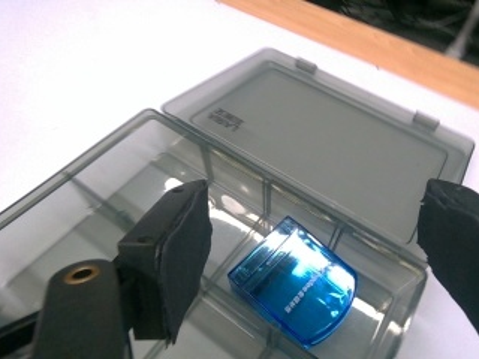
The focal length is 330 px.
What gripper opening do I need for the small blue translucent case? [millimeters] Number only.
58
